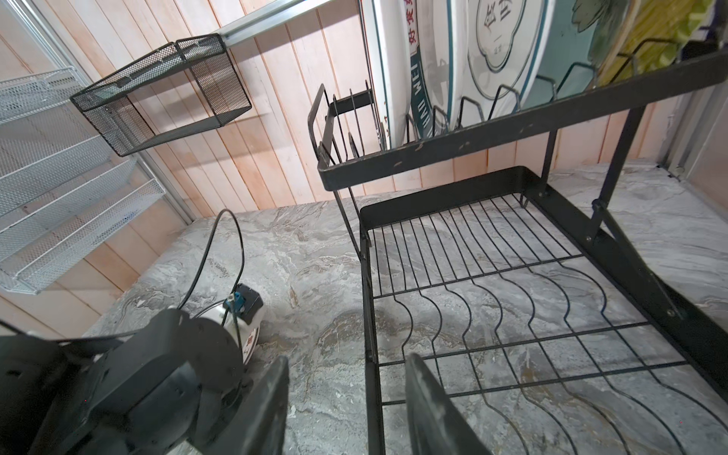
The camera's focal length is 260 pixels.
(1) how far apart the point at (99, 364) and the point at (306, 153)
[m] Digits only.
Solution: 0.53
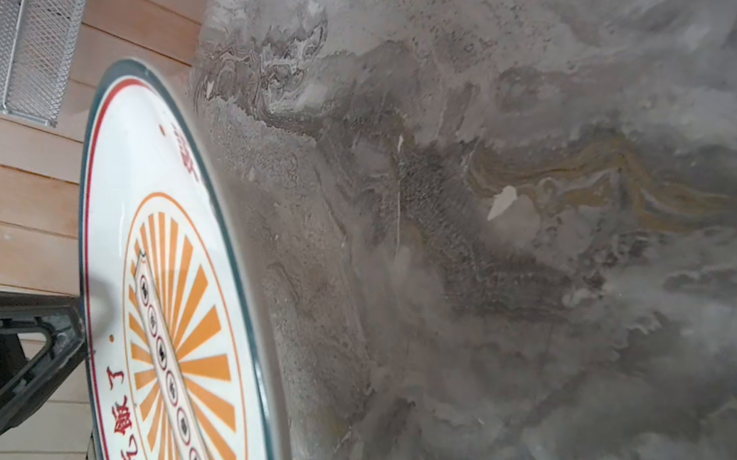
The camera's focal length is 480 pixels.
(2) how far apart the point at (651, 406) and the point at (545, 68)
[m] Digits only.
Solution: 0.10
